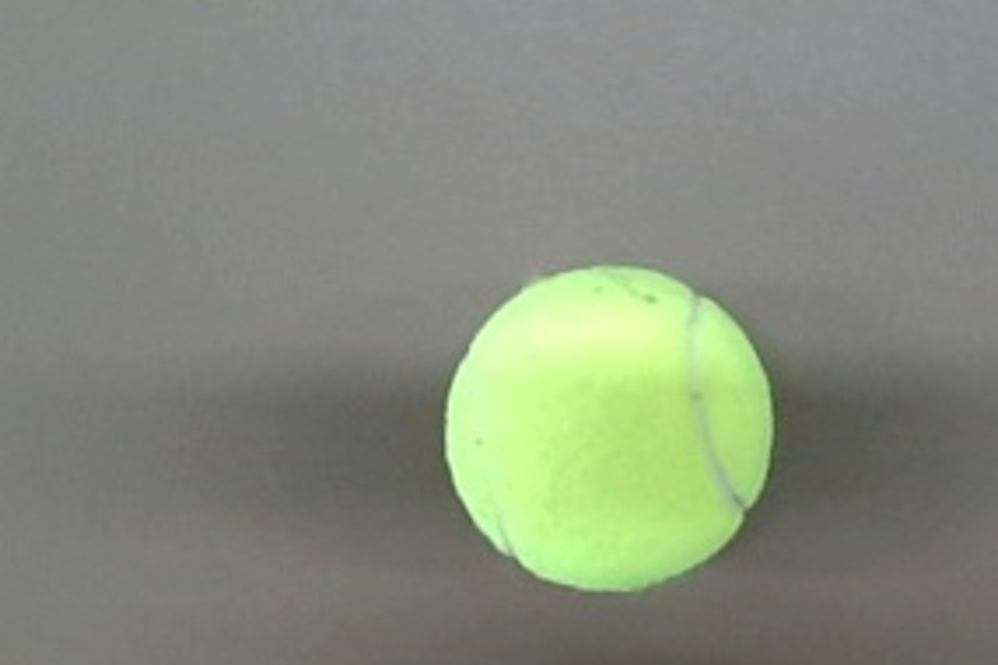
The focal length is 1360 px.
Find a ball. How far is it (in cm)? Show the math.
Pixel: (611, 428)
Opposite edges: (446, 430), (775, 430)
Apparent span = 775 − 446 = 329 px
True span ≈ 6.4 cm
Depth = focal length × true span ÷ apparent span = 1360 × 6.4 ÷ 329 = 26.5 cm
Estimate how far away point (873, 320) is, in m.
0.298
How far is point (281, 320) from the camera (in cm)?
30.1
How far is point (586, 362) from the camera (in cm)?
25.3
